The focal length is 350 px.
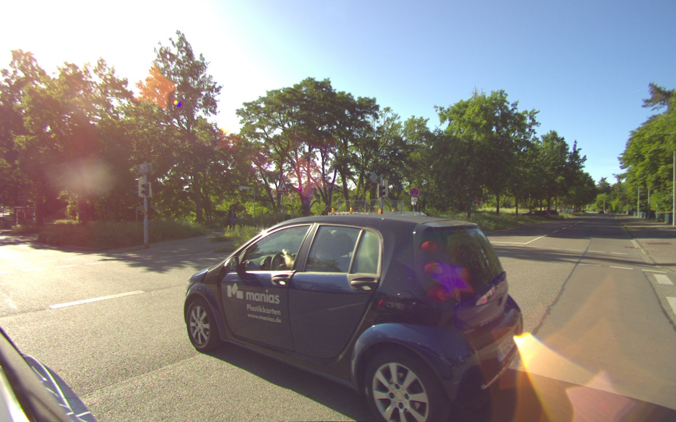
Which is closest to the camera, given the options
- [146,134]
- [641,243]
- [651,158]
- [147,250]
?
[147,250]

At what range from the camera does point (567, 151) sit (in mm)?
66618

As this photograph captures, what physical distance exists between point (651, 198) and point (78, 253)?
105 meters

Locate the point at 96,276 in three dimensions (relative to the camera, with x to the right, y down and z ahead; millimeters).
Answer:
(-5600, 1534, 8315)

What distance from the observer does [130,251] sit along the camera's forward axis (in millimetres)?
14978

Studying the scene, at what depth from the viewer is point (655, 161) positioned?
3946 centimetres

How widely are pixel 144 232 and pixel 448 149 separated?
23.8 metres

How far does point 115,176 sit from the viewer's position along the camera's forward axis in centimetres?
2164

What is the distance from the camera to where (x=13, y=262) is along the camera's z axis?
1104 cm

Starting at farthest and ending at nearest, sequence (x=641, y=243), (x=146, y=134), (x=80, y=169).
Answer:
(x=146, y=134) > (x=80, y=169) > (x=641, y=243)

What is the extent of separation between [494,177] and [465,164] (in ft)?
9.34

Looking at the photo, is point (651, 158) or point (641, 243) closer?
point (641, 243)

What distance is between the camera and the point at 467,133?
26.2 meters

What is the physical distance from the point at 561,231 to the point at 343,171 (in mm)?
21753

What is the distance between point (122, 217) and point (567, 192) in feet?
223

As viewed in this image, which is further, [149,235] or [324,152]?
[324,152]

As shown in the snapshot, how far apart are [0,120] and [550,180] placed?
61106 millimetres

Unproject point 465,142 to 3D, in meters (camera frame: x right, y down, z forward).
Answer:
(10.31, -5.09, 27.23)

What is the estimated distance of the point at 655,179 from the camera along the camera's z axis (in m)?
39.1

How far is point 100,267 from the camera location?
9799 millimetres

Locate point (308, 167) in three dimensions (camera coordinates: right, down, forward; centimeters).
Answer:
(-264, -454, 3897)

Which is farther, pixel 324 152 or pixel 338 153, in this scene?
pixel 338 153

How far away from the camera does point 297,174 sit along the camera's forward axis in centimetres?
4139
